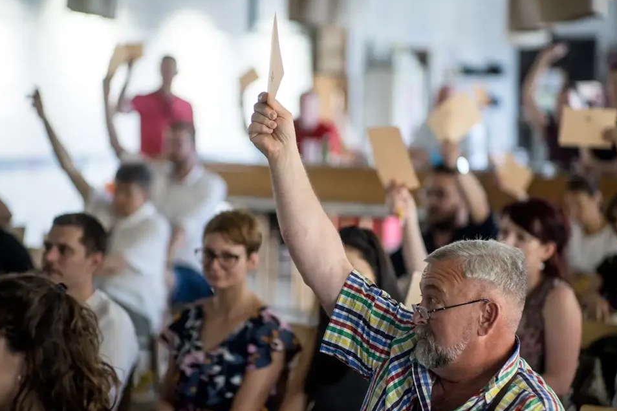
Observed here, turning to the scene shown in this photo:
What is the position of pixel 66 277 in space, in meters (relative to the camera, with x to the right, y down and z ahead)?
(-0.75, 0.22, 2.74)

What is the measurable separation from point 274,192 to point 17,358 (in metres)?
0.62

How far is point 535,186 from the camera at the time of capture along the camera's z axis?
641 centimetres

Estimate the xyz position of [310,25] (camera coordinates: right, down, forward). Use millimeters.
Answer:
(10, -1140, 5640)

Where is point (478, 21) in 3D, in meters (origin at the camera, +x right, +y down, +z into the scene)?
(2.43, -2.64, 12.73)

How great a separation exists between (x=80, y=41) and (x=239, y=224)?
4.47m

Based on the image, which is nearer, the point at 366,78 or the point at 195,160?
the point at 195,160

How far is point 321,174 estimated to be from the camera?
696cm

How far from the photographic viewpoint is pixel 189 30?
27.4 ft

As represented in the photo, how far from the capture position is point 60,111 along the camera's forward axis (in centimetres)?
656

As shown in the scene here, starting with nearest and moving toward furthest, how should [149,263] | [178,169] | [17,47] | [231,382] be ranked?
1. [231,382]
2. [149,263]
3. [178,169]
4. [17,47]

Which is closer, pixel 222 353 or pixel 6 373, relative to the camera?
pixel 6 373

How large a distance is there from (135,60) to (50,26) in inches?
77.9

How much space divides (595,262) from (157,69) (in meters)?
4.67

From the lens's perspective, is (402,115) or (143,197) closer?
(143,197)

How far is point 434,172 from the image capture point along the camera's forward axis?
4.17 m

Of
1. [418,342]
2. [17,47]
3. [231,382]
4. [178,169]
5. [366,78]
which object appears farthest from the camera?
[366,78]

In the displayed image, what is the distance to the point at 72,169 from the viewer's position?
14.2 feet

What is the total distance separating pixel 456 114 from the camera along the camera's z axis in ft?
12.3

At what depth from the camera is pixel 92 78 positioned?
685 cm

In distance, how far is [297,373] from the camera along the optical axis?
254 centimetres

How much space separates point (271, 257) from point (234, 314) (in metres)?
4.33

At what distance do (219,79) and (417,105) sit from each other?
14.5 ft
